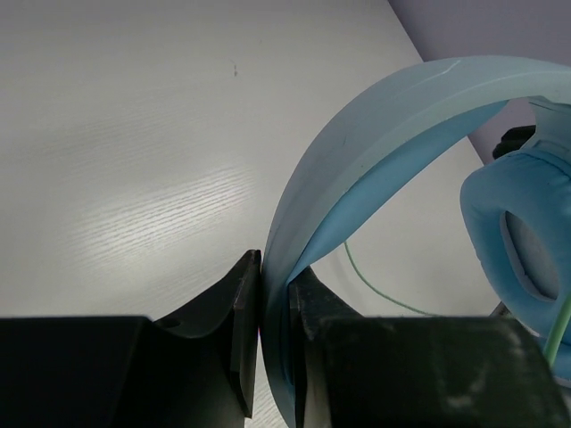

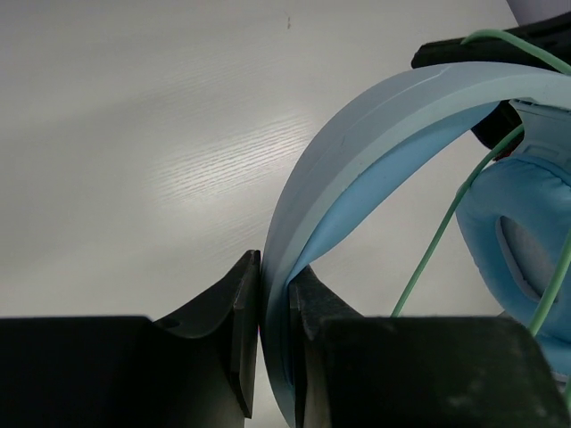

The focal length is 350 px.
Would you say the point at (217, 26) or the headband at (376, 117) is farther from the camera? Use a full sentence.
Out of the point at (217, 26) and the headband at (376, 117), the one further from the camera is the point at (217, 26).
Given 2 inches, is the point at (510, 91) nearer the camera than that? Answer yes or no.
No
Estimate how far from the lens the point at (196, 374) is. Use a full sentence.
The image puts the point at (196, 374) at a depth of 2.1 inches.
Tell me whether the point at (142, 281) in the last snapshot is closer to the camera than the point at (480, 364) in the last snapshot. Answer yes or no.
No
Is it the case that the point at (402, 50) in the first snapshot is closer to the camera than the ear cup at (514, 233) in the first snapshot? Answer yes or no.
No
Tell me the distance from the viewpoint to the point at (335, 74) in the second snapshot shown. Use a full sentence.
The z-distance from the camera to the point at (335, 74) in the second snapshot shown is 19.3 inches.
